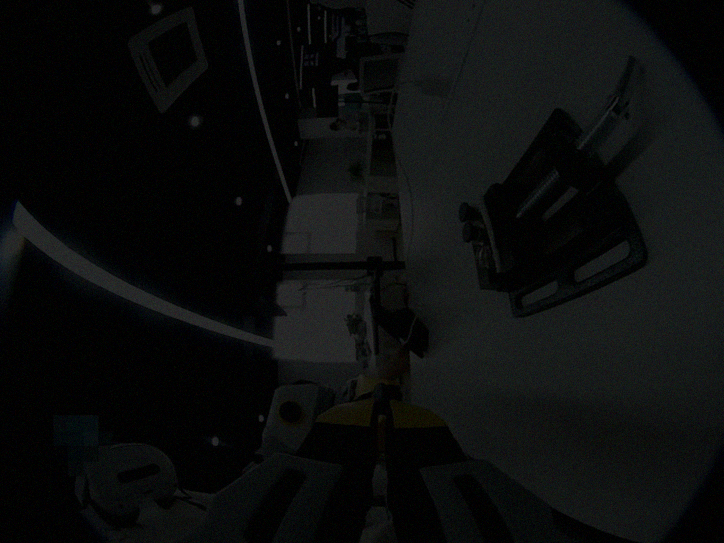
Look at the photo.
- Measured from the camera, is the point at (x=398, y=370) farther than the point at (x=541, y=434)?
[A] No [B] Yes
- [B]
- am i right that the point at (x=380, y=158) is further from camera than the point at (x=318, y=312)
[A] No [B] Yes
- [A]
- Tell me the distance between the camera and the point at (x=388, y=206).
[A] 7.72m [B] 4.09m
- [B]
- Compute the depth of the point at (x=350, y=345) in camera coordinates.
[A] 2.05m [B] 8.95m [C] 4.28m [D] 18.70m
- [C]
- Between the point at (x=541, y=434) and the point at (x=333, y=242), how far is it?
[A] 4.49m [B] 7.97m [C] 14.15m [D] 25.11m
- [A]
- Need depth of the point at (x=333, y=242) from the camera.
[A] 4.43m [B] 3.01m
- [A]
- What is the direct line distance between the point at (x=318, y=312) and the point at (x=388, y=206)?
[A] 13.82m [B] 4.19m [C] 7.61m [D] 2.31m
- [D]
